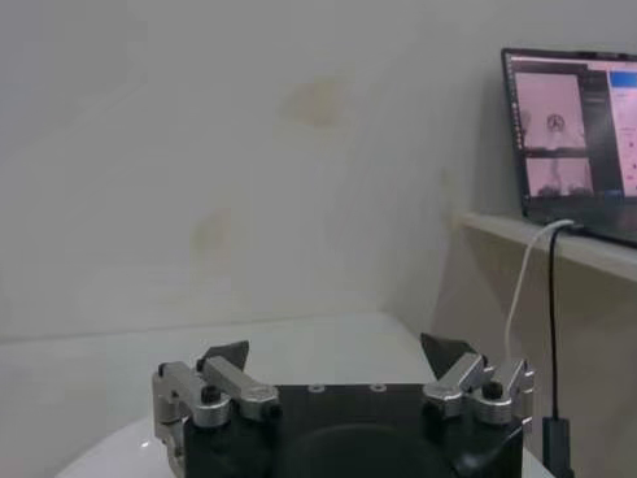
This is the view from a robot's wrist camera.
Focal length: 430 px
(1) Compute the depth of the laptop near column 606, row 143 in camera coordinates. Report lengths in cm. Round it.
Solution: Looks like 66cm.
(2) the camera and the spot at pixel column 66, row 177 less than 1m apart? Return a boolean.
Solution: true
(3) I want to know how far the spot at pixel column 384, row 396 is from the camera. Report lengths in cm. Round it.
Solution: Depth: 16cm.
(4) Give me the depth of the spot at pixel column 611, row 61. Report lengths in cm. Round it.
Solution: 69cm, roughly.
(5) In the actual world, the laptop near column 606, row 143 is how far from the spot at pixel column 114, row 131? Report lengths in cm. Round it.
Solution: It's about 73cm.
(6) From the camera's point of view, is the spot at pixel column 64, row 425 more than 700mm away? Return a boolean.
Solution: false
